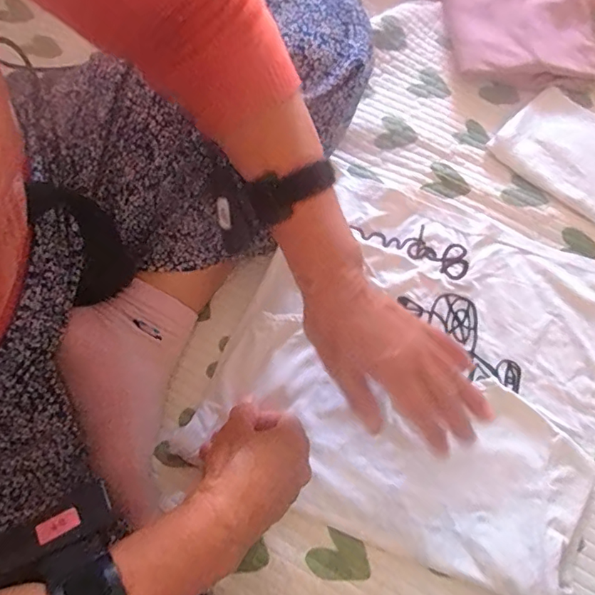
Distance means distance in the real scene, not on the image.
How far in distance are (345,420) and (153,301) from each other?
0.670 feet

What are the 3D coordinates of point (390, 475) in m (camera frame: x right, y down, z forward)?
(0.080, 0.154, 0.437)

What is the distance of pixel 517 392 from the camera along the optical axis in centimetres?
46.9

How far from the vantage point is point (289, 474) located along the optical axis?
36.5 centimetres

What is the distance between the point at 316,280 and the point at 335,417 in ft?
0.476

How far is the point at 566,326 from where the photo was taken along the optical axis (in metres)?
0.501

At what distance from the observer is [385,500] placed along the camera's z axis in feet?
1.406

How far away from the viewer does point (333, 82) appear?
0.452 metres

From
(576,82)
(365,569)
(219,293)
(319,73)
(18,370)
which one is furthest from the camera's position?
(576,82)

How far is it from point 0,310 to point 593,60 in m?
0.686

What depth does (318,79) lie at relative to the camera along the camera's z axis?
1.473 ft

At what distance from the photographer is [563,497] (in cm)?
43.3

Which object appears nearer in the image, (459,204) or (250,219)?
(250,219)

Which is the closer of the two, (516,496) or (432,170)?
(516,496)

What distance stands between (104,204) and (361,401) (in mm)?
270

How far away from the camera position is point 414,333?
15.20 inches

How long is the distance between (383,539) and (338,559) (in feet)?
0.130

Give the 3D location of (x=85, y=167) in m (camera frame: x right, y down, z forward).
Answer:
(-0.180, -0.110, 0.414)

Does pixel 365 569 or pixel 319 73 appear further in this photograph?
pixel 319 73

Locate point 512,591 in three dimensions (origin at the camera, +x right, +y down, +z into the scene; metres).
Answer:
(0.167, 0.228, 0.399)

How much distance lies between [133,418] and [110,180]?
0.202m

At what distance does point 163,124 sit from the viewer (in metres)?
0.420

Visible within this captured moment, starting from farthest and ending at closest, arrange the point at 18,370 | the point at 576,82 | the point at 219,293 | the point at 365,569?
1. the point at 576,82
2. the point at 219,293
3. the point at 365,569
4. the point at 18,370
